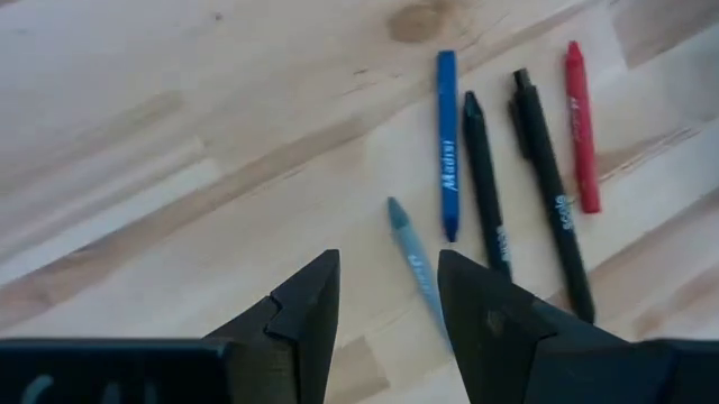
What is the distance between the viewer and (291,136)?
0.521ft

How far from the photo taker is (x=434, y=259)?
180 millimetres

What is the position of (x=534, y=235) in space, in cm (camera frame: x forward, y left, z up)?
(19.2, -9.1, -1.6)

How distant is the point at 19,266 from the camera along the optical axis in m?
0.14

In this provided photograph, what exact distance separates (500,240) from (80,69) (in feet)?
0.64

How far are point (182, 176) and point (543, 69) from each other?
17.9 cm

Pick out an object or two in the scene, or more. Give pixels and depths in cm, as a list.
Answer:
- red crayon (581, 127): 18.8 cm
- grey-blue crayon (413, 257): 17.7 cm
- blue crayon (447, 143): 17.2 cm

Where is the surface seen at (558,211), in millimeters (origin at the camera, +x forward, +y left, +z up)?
(188, -102, -3)

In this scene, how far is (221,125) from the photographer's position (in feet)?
0.50

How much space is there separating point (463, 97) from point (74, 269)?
0.606ft

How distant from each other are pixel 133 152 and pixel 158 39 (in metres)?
0.05

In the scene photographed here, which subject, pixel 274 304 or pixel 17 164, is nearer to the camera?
pixel 274 304

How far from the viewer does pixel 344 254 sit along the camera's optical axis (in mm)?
169

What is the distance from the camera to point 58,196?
141mm

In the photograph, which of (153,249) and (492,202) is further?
(492,202)

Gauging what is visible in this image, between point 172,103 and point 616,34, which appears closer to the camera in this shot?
point 172,103

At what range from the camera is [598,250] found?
20.3 cm

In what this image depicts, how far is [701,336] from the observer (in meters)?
0.23
